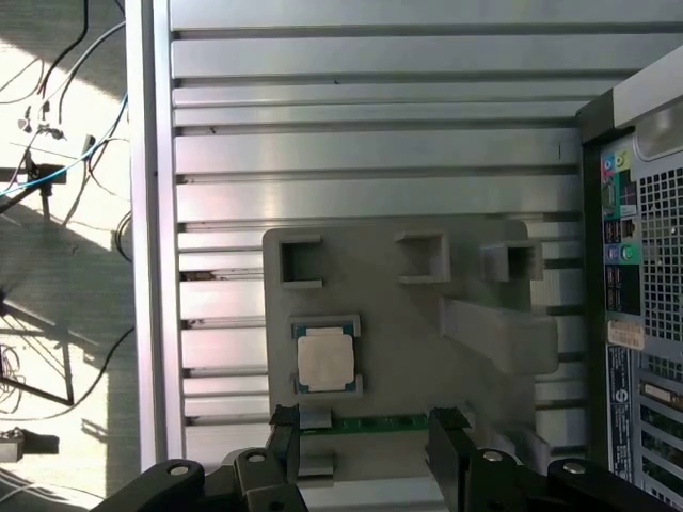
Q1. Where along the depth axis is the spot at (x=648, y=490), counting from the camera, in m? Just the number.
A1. 0.326

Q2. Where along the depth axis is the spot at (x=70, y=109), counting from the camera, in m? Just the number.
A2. 1.141

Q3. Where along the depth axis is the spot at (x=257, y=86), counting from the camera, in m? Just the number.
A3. 0.346

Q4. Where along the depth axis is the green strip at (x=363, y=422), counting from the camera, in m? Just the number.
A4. 0.332

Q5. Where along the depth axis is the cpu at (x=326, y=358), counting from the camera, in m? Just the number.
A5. 0.326

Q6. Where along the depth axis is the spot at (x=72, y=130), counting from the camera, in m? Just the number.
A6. 1.141

